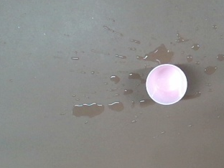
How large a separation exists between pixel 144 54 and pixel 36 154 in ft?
1.15

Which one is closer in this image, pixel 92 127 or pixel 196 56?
pixel 196 56

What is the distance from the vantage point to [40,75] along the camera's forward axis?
64.9 centimetres

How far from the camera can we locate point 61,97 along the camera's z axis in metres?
0.65

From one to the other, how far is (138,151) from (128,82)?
163 mm

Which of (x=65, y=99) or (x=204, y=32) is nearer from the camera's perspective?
(x=204, y=32)

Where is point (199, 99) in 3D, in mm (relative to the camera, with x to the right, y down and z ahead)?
(190, 33, 589)

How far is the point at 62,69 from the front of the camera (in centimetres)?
63.8

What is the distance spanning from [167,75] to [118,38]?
0.13m

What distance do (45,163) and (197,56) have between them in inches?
17.02

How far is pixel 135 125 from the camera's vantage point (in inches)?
24.66

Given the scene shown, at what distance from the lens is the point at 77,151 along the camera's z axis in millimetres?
664

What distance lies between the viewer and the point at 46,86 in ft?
2.14

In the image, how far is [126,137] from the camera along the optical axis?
2.085 feet

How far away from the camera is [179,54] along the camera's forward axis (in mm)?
582

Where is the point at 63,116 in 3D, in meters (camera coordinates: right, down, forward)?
(-0.108, 0.076, 0.656)

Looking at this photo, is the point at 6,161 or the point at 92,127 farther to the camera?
the point at 6,161
